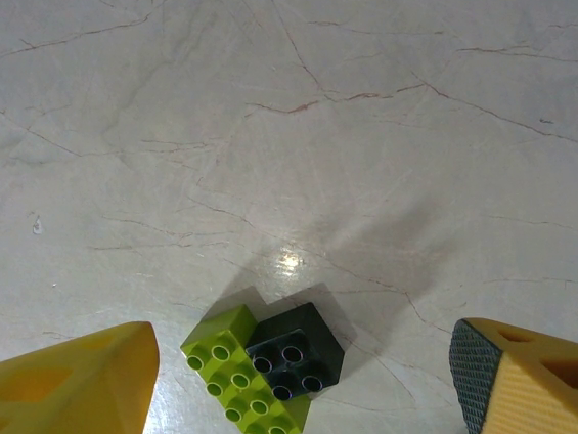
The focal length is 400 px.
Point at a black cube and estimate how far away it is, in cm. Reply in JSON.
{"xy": [293, 348], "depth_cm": 17.3}
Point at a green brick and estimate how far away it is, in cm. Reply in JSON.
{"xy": [213, 348], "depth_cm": 17.8}
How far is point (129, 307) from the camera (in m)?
0.215
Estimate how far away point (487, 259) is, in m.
0.158
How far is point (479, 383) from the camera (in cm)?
8.1
